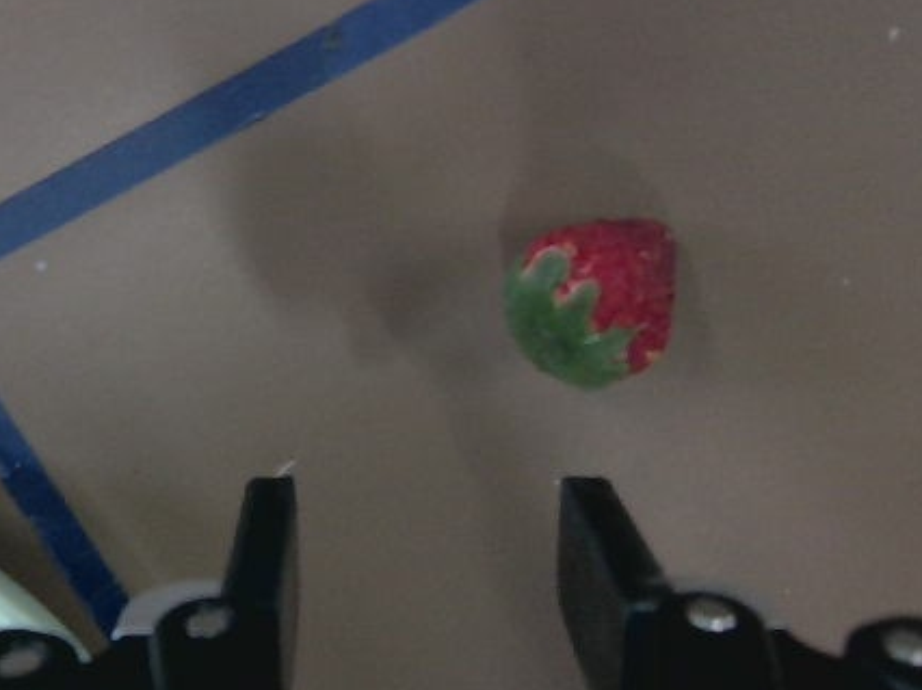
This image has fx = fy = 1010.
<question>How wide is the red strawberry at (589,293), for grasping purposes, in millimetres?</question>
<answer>30 millimetres or so.</answer>
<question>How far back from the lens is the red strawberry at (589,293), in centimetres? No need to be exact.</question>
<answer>About 18 centimetres from the camera.</answer>
